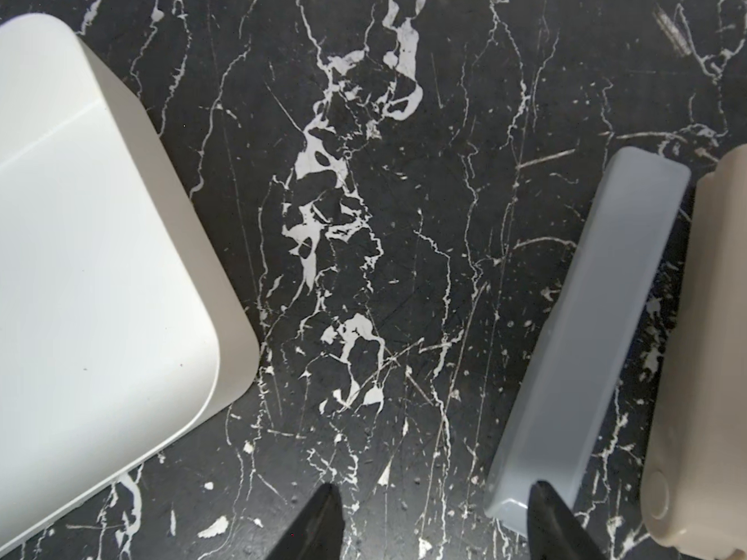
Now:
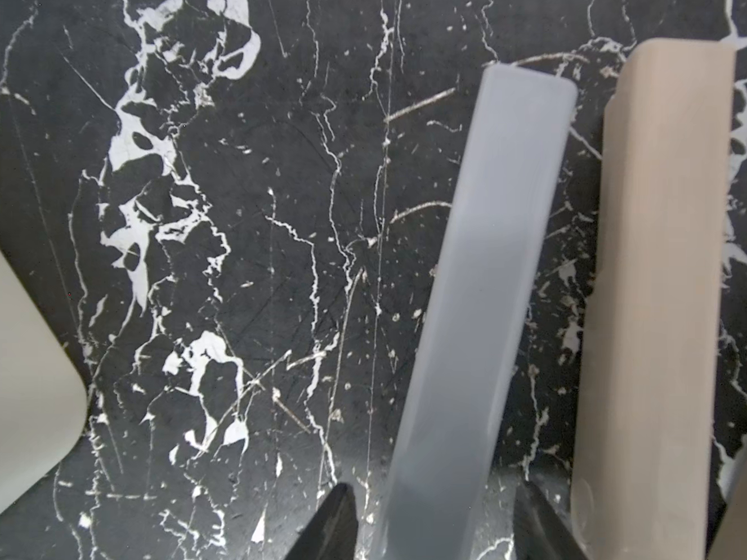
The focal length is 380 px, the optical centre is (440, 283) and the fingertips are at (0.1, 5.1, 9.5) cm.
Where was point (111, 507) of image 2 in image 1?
[269, 440]
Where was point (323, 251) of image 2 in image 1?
[457, 264]
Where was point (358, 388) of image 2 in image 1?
[475, 375]
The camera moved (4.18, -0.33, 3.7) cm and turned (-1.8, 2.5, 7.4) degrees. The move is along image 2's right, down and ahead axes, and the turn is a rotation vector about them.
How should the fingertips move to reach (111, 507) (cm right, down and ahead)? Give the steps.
Match in image 1: (269, 440)
Lens distortion: small
Without the rotation = (269, 440) rotated by (1.8, -2.5, -7.4) degrees = (272, 451)
Parallax in x = 272 - 111 = 161 px
Pixels from centre = 272 - 440 = -168 px
Depth = (focal length * move right - pixels from centre * move ahead) / parallax = (380 * 4.18 - (-168) * 3.7) / 161 = (1588.4 - (-621.6)) / 161 = 2210 / 161 = 13.7 cm
Right of the camera: about -11.9 cm
Down from the camera: about 7.6 cm
From the fingertips = (right, down, depth) - fingertips = (-11.9, 7.6, 13.7) - (0.1, 5.1, 9.5) = (-12.0, 2.5, 4.2) cm
Between the fingers? no
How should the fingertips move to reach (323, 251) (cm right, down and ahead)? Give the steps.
Match in image 1: (457, 264)
Lens distortion: small
Without the rotation = (457, 264) rotated by (1.8, -2.5, -7.4) degrees = (437, 251)
Parallax in x = 437 - 323 = 114 px
Pixels from centre = 437 - 440 = -3 px
Depth = (focal length * move right - pixels from centre * move ahead) / parallax = (380 * 4.18 - (-3) * 3.7) / 114 = (1588.4 - (-11.1)) / 114 = 1599.5 / 114 = 14.0 cm
Right of the camera = (x - centre x) * depth / focal length = (323 - 440) * 14.0 / 380 = -4.3 cm
Down from the camera = (y - centre y) * depth / focal length = (251 - 283) * 14.0 / 380 = -1.2 cm
From the fingertips = (right, down, depth) - fingertips = (-4.3, -1.2, 14.0) - (0.1, 5.1, 9.5) = (-4.4, -6.3, 4.5) cm
Between the fingers? no
